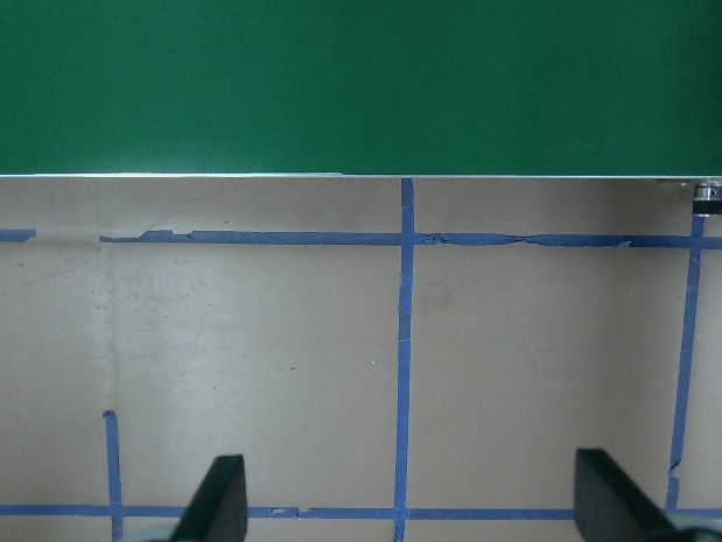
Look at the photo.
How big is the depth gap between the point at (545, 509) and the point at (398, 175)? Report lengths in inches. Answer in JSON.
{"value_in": 4.4}
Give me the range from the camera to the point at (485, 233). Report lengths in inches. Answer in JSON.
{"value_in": 17.3}
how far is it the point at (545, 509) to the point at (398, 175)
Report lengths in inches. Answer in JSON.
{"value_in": 12.7}
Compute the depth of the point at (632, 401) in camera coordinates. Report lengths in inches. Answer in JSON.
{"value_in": 18.0}
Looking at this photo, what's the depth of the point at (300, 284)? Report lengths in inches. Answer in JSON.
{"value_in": 17.5}
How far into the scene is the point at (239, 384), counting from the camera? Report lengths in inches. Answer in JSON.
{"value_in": 18.0}
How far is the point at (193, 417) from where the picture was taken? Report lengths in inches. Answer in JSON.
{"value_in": 18.2}
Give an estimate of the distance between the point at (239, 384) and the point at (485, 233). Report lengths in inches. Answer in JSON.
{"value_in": 9.4}
